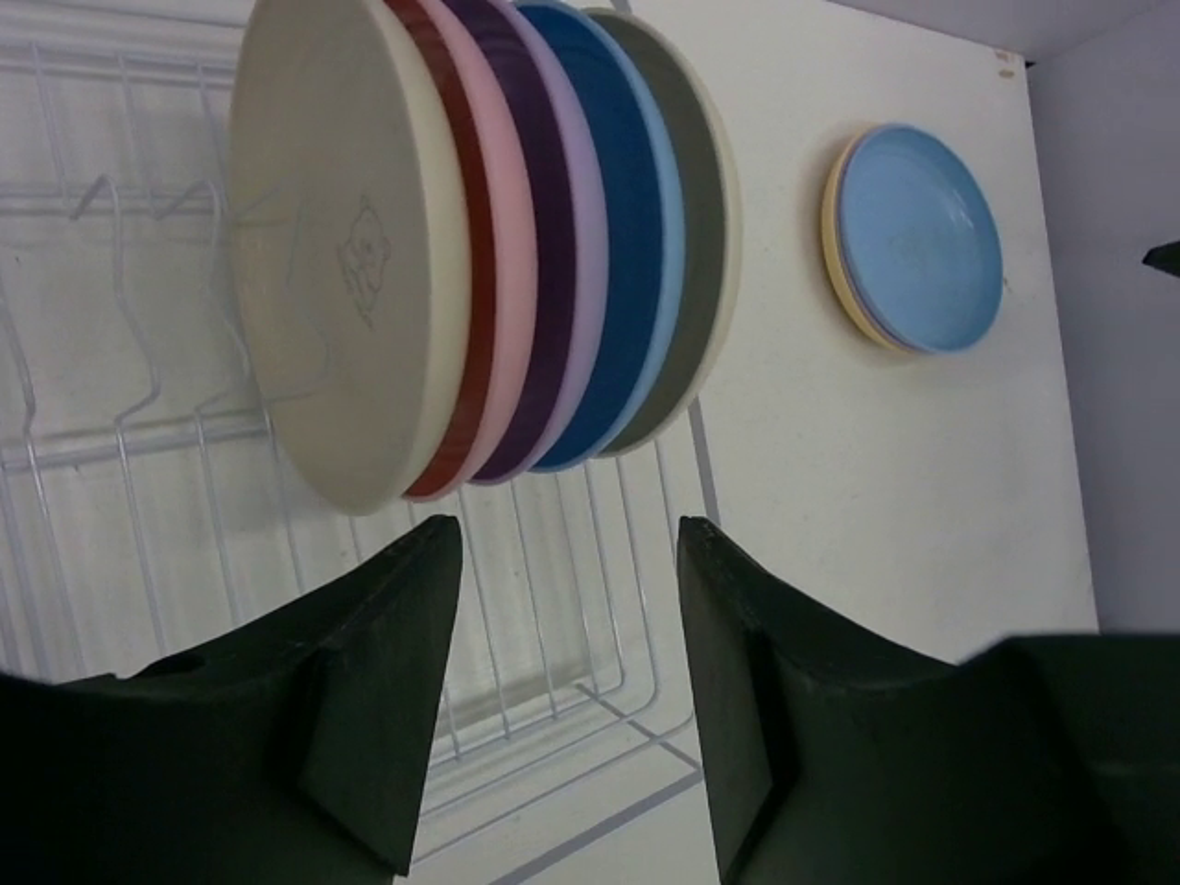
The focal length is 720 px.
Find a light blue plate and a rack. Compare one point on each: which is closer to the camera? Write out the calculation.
Light blue plate: at (919, 240), depth ≈ 63.2 cm
Rack: at (161, 524), depth ≈ 33.1 cm
Compare the depths: 33.1 < 63.2
Closer to the camera: rack
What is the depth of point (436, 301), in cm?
20.5
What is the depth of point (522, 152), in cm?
23.0
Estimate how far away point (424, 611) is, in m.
0.120
